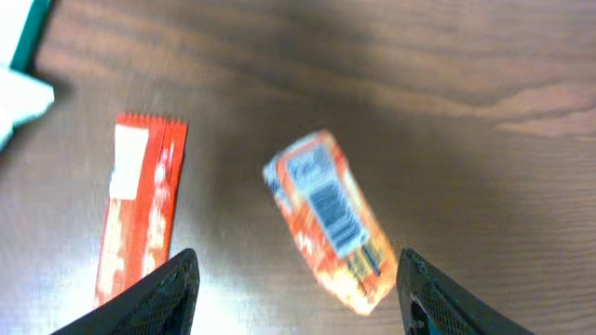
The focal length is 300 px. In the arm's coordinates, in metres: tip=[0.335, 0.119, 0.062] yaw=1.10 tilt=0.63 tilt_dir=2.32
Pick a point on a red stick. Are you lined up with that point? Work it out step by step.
Red stick: at (141, 219)
Going straight down, the gripper lands at: (262, 250)
Offset right in the picture: about -0.062 m
Offset up in the picture: about 0.017 m
Picture right, in the arm's axes = (cos(yaw), sin(yaw)) = (cos(1.10), sin(1.10)) = (0.454, 0.891)
Picture up, in the arm's axes = (-sin(yaw), cos(yaw)) = (-0.891, 0.454)
Move = offset right * picture right + offset up * picture up = -0.062 * (0.454, 0.891) + 0.017 * (-0.891, 0.454) = (-0.043, -0.048) m
New position = tip + move = (0.335, 0.119) + (-0.043, -0.048) = (0.292, 0.071) m
Distance to move = sqrt((-0.043)^2 + (-0.048)^2) = 0.064 m
Lined up (within 0.02 m)? 0.064 >= 0.02, so no
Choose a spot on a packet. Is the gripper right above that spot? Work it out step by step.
Packet: at (334, 221)
Going straight down, the gripper lands at: (262, 250)
Offset right in the picture: about 0.022 m
Offset up in the picture: about 0.017 m
Picture right, in the arm's axes = (cos(yaw), sin(yaw)) = (cos(1.10), sin(1.10)) = (0.454, 0.891)
Picture up, in the arm's axes = (-sin(yaw), cos(yaw)) = (-0.891, 0.454)
Move = offset right * picture right + offset up * picture up = 0.022 * (0.454, 0.891) + 0.017 * (-0.891, 0.454) = (-0.005, 0.027) m
New position = tip + move = (0.335, 0.119) + (-0.005, 0.027) = (0.330, 0.146) m
Distance to move = sqrt((-0.005)^2 + 0.027^2) = 0.027 m
Lined up (within 0.02 m)? 0.027 >= 0.02, so no
